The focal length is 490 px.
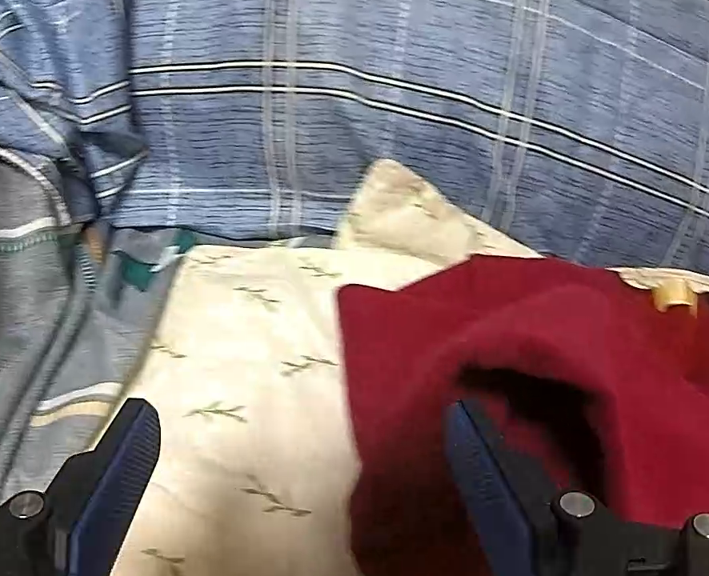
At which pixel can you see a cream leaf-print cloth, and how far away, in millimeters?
[238, 474], 174 millimeters

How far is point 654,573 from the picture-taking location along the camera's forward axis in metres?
0.064

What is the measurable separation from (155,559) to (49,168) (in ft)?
0.772

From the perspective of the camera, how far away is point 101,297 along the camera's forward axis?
0.245 metres

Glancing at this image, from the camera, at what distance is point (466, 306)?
0.764 feet

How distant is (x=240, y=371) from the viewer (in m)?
0.220

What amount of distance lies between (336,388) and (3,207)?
0.217 m

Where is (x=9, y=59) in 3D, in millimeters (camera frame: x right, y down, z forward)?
(-224, -151, 241)

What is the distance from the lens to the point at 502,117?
277mm

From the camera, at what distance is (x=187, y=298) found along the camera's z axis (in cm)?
25.7

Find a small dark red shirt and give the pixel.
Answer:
(630, 394)

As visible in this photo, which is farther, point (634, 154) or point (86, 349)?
point (634, 154)

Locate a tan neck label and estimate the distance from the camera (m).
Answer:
(674, 298), 0.267 m

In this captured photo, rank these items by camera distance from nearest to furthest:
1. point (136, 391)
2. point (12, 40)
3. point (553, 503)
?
point (553, 503), point (136, 391), point (12, 40)

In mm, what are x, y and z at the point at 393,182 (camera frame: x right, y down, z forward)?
(22, -59, 275)

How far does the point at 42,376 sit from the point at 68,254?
94mm

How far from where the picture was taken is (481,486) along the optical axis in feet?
0.307

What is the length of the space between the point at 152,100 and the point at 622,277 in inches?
13.40

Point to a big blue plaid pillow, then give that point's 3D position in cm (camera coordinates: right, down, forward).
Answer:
[406,17], at (3.4, -16.0, 26.2)

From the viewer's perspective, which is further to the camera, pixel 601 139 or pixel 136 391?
pixel 601 139

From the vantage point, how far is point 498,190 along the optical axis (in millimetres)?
293
